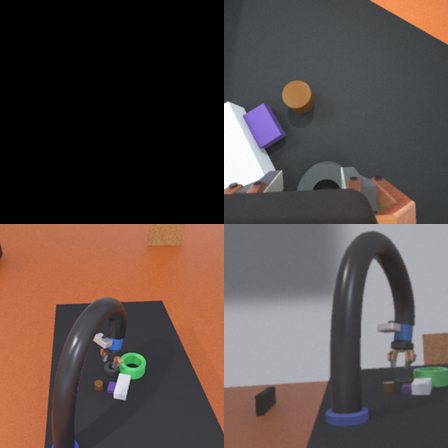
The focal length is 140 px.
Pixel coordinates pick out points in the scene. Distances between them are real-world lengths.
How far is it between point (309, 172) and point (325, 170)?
0.02 meters

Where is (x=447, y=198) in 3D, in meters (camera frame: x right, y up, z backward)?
(0.127, -0.099, -0.165)

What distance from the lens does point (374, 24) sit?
0.22m

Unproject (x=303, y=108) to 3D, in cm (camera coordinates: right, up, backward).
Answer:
(-3.9, 0.4, -16.1)

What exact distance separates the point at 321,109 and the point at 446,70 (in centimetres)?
18.4

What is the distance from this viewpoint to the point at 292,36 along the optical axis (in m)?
0.21

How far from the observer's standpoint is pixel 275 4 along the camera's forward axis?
0.720 ft

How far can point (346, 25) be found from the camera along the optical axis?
0.21 m

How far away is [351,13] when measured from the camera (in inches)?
8.63

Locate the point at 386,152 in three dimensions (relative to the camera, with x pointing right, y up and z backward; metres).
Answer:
(0.062, -0.050, -0.174)

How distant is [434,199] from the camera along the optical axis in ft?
0.54

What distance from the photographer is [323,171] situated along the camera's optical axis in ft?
0.49

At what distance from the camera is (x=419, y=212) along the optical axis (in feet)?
0.53

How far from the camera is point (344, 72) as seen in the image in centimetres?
19.6

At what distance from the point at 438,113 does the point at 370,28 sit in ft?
0.51
